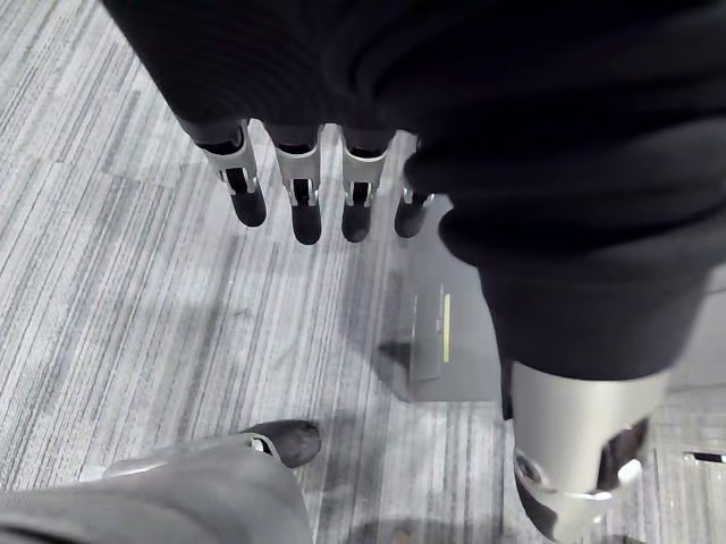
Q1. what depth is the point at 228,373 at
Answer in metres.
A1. That's 0.514 metres.

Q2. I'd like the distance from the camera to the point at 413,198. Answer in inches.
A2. 5.8 inches from the camera.

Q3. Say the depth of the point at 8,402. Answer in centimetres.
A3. About 46.1 centimetres from the camera.

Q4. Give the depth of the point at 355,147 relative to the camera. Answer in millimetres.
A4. 131 millimetres.

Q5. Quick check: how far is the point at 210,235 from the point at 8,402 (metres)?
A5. Somewhere around 0.350 metres.

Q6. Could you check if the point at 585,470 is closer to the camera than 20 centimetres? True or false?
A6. true

